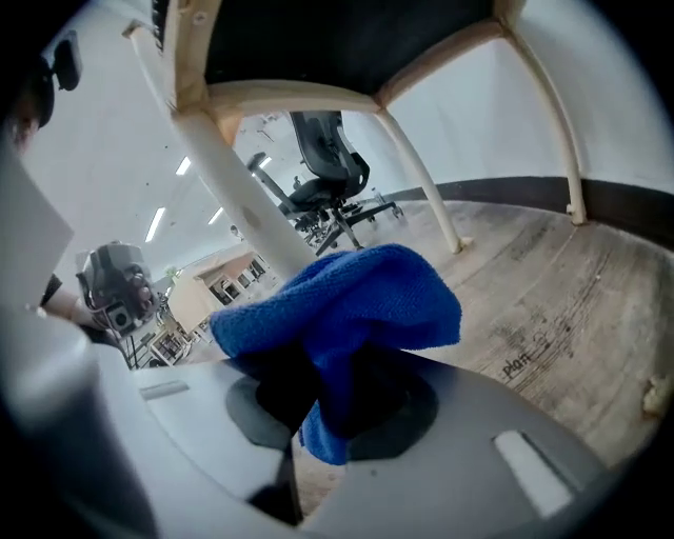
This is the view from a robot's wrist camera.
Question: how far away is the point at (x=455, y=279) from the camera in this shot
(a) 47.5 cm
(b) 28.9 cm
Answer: (b) 28.9 cm

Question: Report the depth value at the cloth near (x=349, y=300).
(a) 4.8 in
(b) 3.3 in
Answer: (b) 3.3 in

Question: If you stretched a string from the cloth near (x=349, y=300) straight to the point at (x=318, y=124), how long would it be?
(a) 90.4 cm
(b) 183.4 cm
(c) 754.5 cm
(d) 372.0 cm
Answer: (a) 90.4 cm

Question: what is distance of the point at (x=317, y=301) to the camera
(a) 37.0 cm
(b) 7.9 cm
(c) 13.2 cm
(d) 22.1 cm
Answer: (b) 7.9 cm

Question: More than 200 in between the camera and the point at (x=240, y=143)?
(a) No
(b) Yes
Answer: (a) No

